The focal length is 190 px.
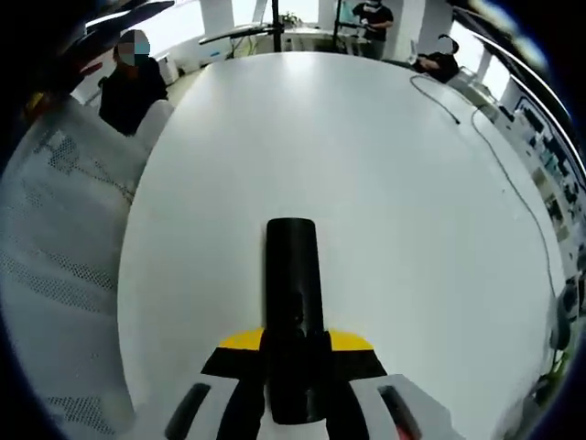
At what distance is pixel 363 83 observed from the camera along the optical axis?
311 millimetres

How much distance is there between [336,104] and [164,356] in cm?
39.8

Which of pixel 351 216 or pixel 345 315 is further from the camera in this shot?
pixel 351 216

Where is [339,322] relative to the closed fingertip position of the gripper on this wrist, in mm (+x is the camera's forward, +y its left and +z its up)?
(7, -24, -12)

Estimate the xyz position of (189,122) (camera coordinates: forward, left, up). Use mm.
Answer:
(248, 172, 186)

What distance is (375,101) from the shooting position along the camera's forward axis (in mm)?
274

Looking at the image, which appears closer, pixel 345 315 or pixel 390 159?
pixel 345 315

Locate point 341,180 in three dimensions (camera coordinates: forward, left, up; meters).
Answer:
(0.189, -0.051, 0.055)

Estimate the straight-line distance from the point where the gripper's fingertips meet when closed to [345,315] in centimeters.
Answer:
3.2

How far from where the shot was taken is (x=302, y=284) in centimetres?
12.3

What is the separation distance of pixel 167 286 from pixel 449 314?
268 mm

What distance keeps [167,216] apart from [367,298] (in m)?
0.209

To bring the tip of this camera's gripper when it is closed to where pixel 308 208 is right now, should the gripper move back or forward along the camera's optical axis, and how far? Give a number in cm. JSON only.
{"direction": "forward", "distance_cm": 4.8}

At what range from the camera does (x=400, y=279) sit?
147 millimetres

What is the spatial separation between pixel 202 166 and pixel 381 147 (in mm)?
224

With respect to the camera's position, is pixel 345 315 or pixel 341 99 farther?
pixel 341 99

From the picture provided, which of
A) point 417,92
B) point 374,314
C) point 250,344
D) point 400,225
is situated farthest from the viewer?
point 417,92

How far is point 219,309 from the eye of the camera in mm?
140

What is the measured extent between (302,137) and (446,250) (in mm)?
211

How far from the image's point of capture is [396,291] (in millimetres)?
143

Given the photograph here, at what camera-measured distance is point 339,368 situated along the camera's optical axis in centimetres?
6.7

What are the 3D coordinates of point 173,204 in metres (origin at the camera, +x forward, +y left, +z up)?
(0.181, 0.130, 0.032)

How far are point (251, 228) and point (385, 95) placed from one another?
0.382 metres

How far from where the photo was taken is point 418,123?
0.251 metres

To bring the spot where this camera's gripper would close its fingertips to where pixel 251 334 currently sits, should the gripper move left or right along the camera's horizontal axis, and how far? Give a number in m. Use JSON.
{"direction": "left", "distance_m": 0.035}

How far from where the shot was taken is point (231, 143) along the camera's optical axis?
0.217m

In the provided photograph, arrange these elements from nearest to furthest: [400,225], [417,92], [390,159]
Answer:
[400,225] → [390,159] → [417,92]
